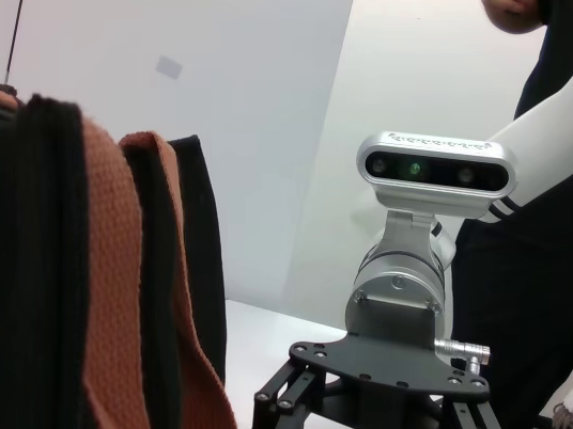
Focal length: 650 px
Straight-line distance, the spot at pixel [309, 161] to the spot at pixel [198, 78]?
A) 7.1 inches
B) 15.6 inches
A) 7.1 inches
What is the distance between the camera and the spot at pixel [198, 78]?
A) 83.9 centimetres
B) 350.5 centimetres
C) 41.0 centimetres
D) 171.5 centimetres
A) 83.9 centimetres
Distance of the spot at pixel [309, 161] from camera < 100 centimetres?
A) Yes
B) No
A) Yes
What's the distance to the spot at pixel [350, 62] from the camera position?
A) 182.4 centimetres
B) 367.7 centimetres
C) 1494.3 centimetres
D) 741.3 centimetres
A) 182.4 centimetres
